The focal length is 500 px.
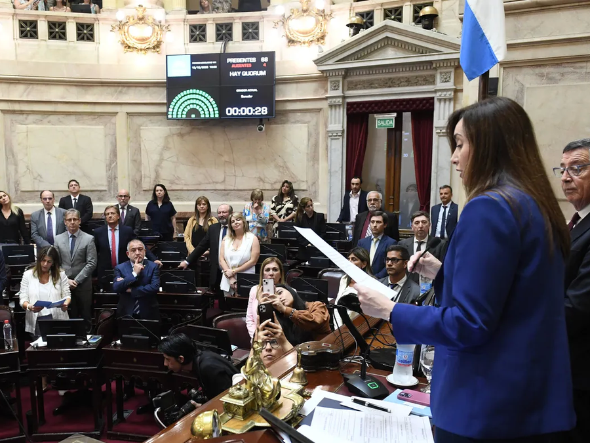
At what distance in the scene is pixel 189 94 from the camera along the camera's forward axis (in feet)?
33.9

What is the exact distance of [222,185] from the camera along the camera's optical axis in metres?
11.0

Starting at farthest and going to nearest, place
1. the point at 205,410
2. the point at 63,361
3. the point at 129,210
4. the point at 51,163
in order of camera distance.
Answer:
the point at 51,163 > the point at 129,210 > the point at 63,361 > the point at 205,410

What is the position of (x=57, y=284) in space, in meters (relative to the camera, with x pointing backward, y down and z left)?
(-5.09, 0.67, 2.52)

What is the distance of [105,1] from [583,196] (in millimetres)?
11176

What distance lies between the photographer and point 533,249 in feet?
3.91

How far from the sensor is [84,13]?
34.1 feet

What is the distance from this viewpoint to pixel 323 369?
213 cm

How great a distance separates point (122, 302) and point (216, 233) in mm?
1741

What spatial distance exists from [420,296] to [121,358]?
126 inches

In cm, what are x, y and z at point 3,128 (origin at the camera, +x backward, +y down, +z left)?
(-983, -191, 603)

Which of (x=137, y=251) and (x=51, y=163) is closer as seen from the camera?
(x=137, y=251)

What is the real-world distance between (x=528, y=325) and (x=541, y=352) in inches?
2.9

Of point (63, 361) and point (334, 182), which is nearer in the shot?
point (63, 361)

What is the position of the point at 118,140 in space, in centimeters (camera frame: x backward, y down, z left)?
(-1067, -178, 388)

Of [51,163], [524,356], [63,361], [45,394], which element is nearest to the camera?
[524,356]

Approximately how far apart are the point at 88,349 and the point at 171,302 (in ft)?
5.28

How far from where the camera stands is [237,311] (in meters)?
5.45

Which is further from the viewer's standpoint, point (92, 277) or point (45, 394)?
point (92, 277)

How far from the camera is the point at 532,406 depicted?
121 cm

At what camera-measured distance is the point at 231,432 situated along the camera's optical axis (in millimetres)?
1479

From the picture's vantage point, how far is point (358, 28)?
9760 millimetres

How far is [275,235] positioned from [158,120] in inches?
163
